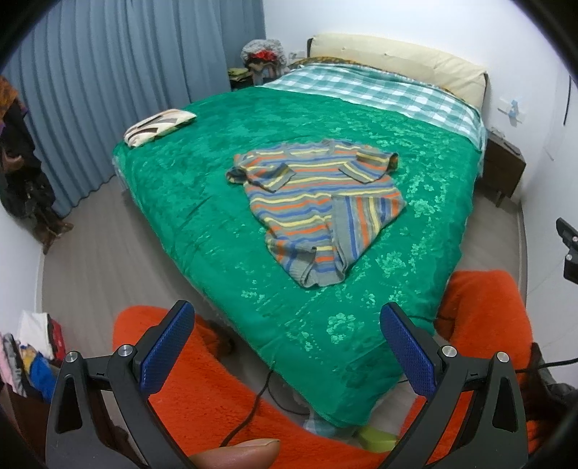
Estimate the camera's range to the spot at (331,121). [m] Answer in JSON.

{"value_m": 0.842}

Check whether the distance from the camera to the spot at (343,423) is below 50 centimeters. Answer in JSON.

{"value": true}

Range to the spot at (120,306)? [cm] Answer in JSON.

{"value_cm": 80.4}

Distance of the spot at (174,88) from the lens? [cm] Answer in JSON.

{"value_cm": 154.1}

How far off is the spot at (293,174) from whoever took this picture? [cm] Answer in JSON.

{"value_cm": 56.1}

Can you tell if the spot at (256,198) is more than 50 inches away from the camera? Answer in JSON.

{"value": false}

